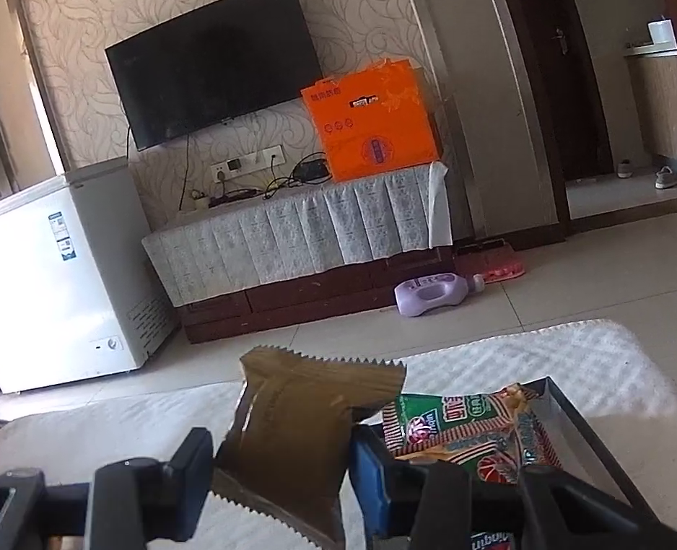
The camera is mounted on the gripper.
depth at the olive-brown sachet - 0.13 m
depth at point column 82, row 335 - 2.05 m
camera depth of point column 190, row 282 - 2.15 m
